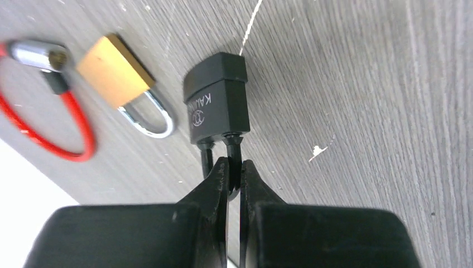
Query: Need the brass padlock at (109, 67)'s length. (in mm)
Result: 95mm.
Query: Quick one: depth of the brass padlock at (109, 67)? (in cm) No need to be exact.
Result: The depth is 20cm.
